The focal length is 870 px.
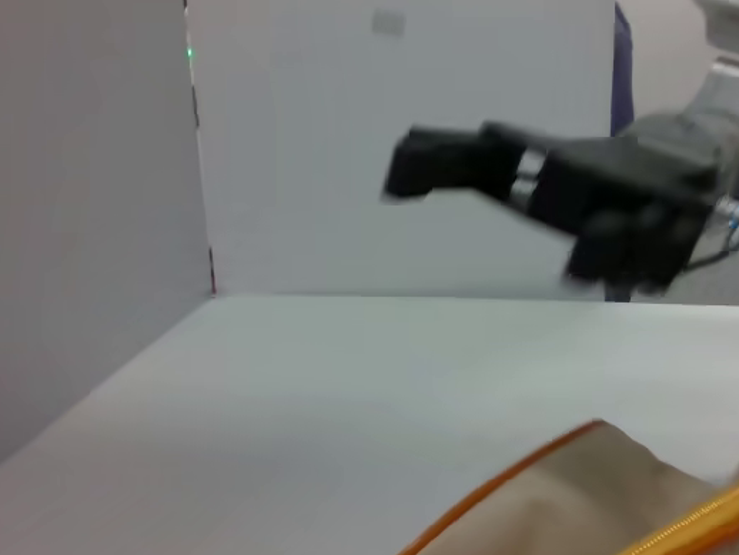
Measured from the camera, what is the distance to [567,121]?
0.806 metres

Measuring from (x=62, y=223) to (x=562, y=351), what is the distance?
15.83 inches

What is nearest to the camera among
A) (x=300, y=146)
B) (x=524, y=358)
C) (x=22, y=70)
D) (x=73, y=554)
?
(x=73, y=554)

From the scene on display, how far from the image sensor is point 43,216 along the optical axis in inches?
24.23

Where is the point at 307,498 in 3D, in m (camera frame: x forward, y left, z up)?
(0.514, 0.037, -0.131)

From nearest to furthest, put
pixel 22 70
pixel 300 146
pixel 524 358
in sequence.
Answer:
pixel 22 70 < pixel 524 358 < pixel 300 146

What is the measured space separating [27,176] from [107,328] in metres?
0.154

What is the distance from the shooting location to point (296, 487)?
527mm

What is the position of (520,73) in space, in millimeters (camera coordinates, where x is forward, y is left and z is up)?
(799, -137, 187)

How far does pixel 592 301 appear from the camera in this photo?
845 millimetres

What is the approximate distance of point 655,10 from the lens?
1.645m

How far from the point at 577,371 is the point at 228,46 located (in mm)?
447

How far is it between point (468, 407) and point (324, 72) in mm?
373

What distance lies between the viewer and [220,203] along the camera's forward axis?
0.883 meters

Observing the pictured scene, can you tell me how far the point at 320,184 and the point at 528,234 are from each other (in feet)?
0.687

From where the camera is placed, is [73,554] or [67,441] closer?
[73,554]

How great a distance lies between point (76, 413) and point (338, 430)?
0.201 meters

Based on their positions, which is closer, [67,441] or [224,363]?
[67,441]

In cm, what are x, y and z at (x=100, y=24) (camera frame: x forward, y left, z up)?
(68.7, 21.2, 20.0)

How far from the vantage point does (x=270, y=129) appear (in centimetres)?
85.2

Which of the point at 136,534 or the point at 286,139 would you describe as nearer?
the point at 136,534

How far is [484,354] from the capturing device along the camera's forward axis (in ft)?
2.339

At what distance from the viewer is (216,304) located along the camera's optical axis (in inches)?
34.45
